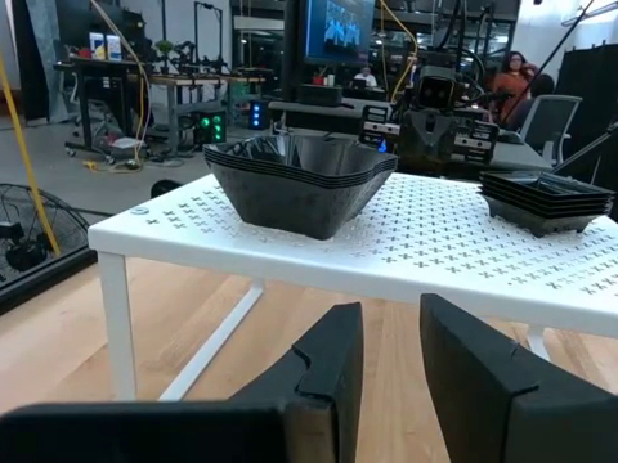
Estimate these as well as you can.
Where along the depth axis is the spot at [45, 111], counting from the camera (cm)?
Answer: 399 cm
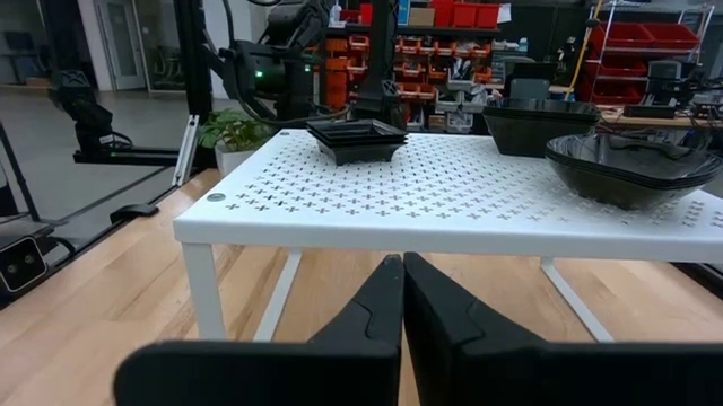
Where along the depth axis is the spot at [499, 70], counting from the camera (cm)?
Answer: 217 cm
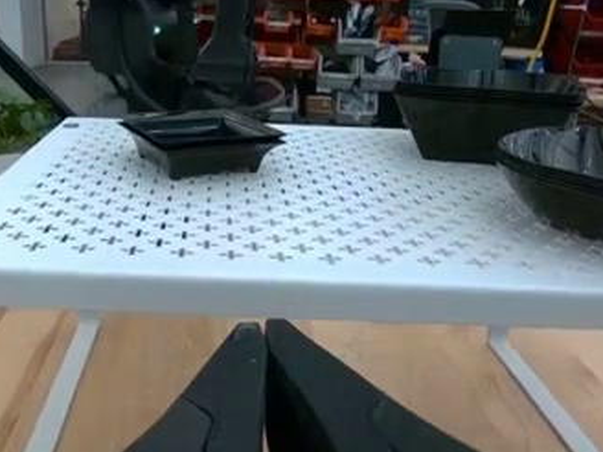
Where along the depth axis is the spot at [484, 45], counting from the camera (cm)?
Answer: 221 cm
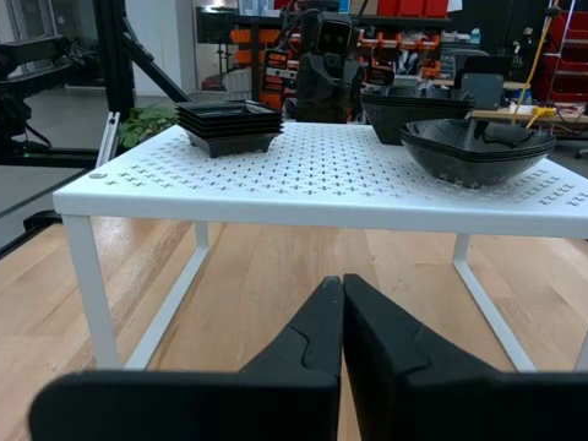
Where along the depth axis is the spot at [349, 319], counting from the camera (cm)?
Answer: 8 cm
